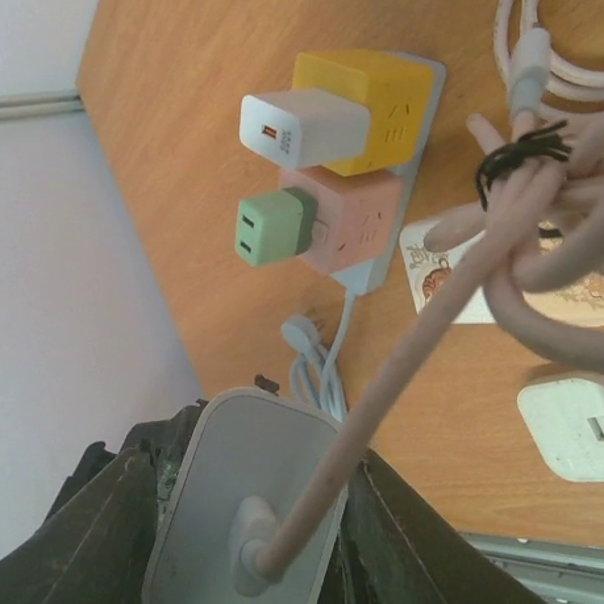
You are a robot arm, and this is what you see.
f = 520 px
- the white plug located at <295, 128> long side (centimeters): 7.0
